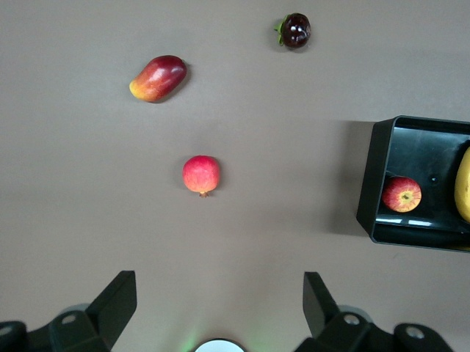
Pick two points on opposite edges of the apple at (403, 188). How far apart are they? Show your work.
Actual size ≈ 7.2 cm
Edge pixels: (398, 211), (406, 176)
Size in pixels = sqrt((406 - 398)^2 + (211 - 176)^2) = 36 px
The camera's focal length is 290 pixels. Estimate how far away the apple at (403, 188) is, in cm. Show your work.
Distance = focal length * actual size / size in pixels = 290 * 7.2 / 36 = 58.0 cm
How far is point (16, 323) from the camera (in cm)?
10.2
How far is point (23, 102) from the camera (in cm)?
62.0
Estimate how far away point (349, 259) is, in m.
0.66
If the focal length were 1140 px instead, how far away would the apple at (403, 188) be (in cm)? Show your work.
Distance = focal length * actual size / size in pixels = 1140 * 7.2 / 36 = 228.0 cm
